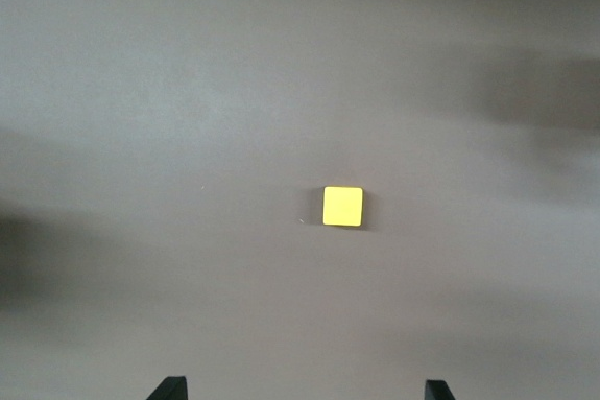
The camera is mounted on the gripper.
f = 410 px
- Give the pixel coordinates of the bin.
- I don't see any bin in this image.
